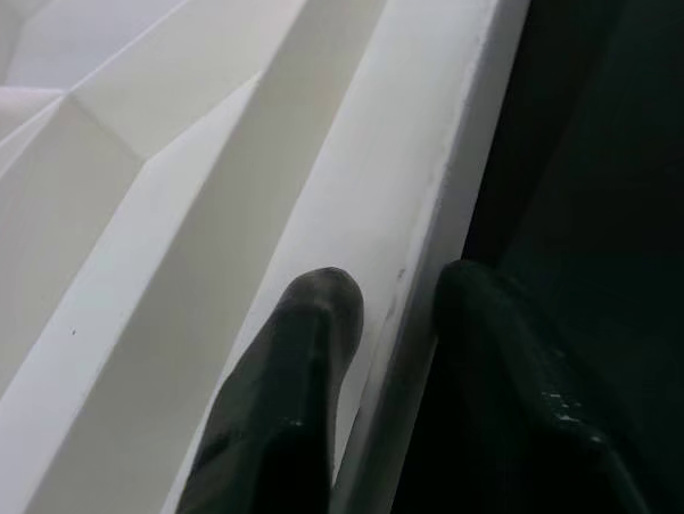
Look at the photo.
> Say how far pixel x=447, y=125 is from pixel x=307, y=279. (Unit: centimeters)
approx 5.8cm
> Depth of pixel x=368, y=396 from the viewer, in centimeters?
8.6cm or so.
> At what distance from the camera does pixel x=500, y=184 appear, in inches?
Close to 4.8in.
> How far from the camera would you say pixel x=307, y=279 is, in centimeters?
About 8.8cm.
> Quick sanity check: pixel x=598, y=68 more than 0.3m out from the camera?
Nope
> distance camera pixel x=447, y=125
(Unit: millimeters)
117mm from the camera.
